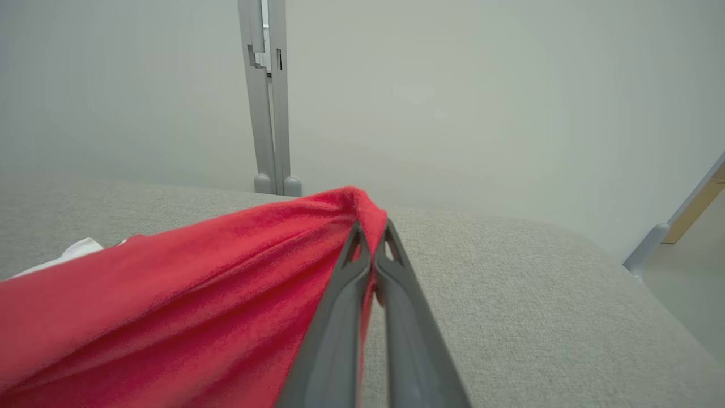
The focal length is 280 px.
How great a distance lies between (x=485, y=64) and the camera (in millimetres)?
502

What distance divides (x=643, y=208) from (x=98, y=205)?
1.032m

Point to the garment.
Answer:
(198, 294)

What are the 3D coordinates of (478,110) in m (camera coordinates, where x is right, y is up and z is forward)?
(0.228, 0.183, 0.548)

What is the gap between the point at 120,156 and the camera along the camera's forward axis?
62.7 cm

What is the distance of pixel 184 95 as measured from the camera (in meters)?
0.550

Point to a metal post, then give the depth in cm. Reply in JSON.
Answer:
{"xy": [263, 96], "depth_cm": 55.0}

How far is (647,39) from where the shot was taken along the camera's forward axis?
464 millimetres

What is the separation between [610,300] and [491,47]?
16.93 inches

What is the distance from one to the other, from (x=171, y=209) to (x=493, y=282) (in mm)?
341

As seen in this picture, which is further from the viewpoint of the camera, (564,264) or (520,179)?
(520,179)

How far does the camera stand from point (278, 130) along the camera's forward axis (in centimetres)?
58.7

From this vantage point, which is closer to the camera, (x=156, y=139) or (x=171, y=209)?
(x=171, y=209)

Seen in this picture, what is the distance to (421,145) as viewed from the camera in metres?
0.592

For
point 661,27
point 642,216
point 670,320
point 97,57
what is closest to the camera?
point 670,320

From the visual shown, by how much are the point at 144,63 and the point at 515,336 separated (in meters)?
0.721

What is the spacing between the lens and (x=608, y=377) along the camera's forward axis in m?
0.201

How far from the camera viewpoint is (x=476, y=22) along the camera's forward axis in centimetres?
46.8

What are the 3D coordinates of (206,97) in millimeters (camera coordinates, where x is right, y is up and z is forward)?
(-311, 211, 551)
